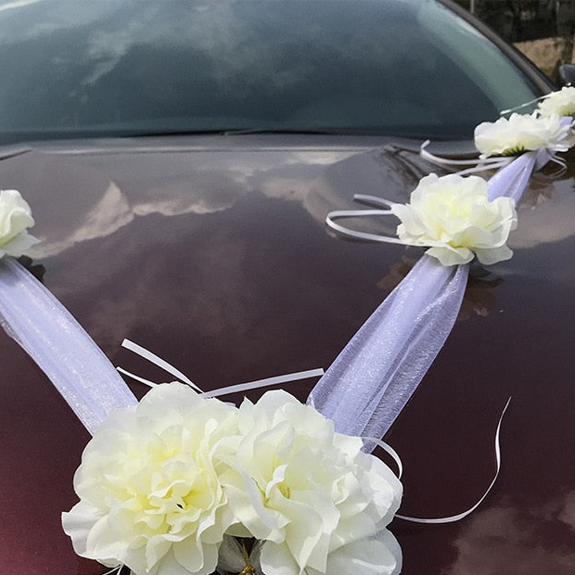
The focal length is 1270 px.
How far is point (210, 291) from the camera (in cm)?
86.7
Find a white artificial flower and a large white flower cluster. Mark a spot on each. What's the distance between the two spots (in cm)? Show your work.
White artificial flower: at (310, 502), depth ≈ 63.4 cm
Large white flower cluster: at (229, 494), depth ≈ 64.3 cm
Difference in the image plane ≈ 4.0 cm
Depth difference = 64.3 - 63.4 = 0.9 cm
Straight-line distance = √(difference in the image plane² + depth difference²) = √(4.0² + 0.9²) = 4.1 cm
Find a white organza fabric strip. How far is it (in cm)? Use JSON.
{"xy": [404, 335], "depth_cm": 82.0}
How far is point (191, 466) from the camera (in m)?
0.638
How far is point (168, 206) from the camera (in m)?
0.996
